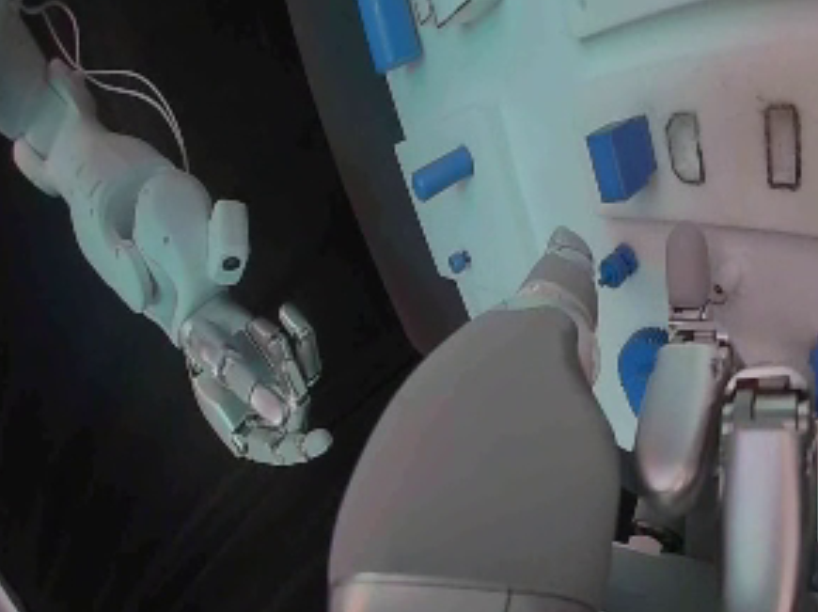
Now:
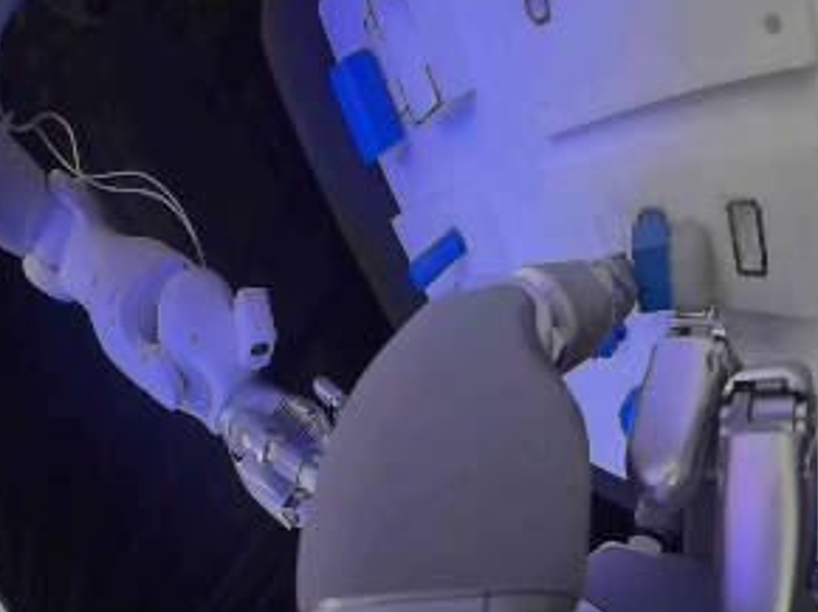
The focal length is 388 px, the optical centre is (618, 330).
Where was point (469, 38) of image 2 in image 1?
out of view
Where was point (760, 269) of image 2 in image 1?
[792, 181]
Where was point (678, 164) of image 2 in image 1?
[717, 65]
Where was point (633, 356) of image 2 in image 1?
[642, 290]
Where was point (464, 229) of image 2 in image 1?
[473, 147]
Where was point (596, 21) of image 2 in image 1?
out of view
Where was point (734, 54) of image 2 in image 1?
out of view
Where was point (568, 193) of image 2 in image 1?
[594, 99]
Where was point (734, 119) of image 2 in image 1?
[778, 24]
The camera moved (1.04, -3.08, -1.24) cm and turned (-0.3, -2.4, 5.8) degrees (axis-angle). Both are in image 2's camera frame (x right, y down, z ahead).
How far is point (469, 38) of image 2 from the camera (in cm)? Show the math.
Same point in image 1: out of view, so can't triangulate
Depth by eye ≈ 15.9 cm
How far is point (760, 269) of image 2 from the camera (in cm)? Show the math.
Same point in image 1: (792, 181)
Lens distortion: too large to triangulate
Depth by eye ≈ 13.2 cm
